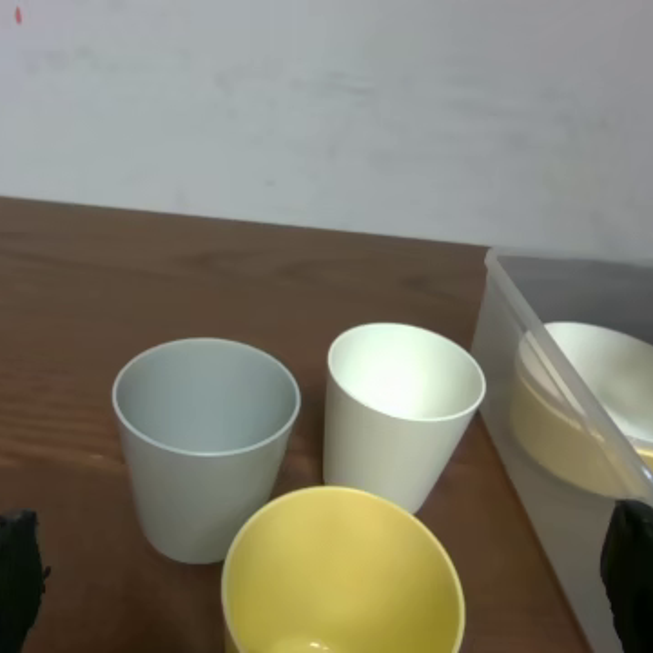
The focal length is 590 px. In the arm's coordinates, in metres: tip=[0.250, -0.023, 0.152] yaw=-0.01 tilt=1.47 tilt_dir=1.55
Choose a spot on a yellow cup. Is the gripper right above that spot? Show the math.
Yellow cup: pixel (340, 581)
Where the gripper would land: below the picture
Error right in the picture ≈ 0.031 m
Error up in the picture ≈ 0.077 m
Picture right, in the arm's axes = (cos(yaw), sin(yaw)) = (cos(-0.01), sin(-0.01)) = (1.000, -0.010)
Picture up, in the arm's axes = (-sin(yaw), cos(yaw)) = (0.010, 1.000)
Move = error right · picture right + error up · picture up = 0.031 · (1.000, -0.010) + 0.077 · (0.010, 1.000) = (0.032, 0.077) m
Goal = tip + move = (0.250, -0.023) + (0.032, 0.077) = (0.282, 0.054) m
Distance to move = √(0.032² + 0.077²) = 0.083 m
Lined up (within 0.02 m)? 0.083 ≥ 0.02, so no
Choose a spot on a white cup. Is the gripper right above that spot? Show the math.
White cup: pixel (405, 383)
Where the gripper would land: below the picture
Error right in the picture ≈ 0.069 m
Error up in the picture ≈ 0.195 m
Picture right, in the arm's axes = (cos(yaw), sin(yaw)) = (cos(-0.01), sin(-0.01)) = (1.000, -0.010)
Picture up, in the arm's axes = (-sin(yaw), cos(yaw)) = (0.010, 1.000)
Move = error right · picture right + error up · picture up = 0.069 · (1.000, -0.010) + 0.195 · (0.010, 1.000) = (0.071, 0.194) m
Goal = tip + move = (0.250, -0.023) + (0.071, 0.194) = (0.321, 0.171) m
Distance to move = √(0.071² + 0.194²) = 0.207 m
Lined up (within 0.02 m)? 0.207 ≥ 0.02, so no
